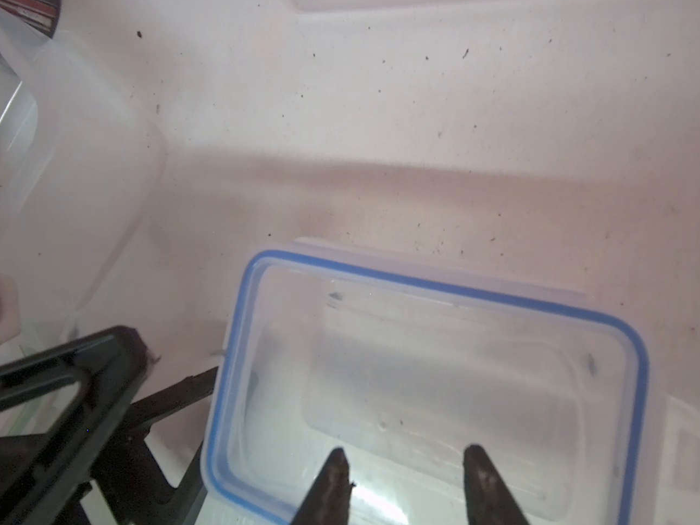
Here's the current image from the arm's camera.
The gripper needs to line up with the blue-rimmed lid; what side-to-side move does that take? 0.011 m left
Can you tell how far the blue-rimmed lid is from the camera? 0.171 m
